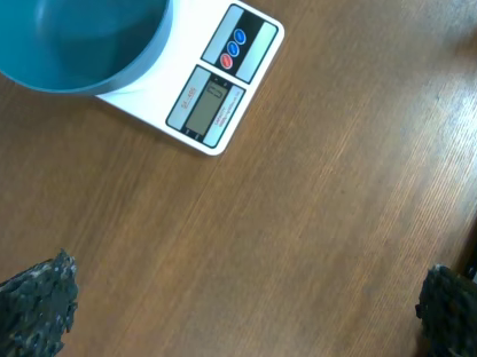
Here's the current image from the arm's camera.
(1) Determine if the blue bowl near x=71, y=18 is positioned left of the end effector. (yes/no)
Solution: Yes
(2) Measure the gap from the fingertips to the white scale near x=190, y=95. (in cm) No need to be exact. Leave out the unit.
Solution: 29
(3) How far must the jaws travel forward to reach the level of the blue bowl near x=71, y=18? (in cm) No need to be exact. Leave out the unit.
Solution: 31
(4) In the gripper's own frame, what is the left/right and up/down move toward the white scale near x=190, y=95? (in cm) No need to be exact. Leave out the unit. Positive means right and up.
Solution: [-6, -4]
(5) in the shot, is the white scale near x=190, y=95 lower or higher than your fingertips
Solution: Higher
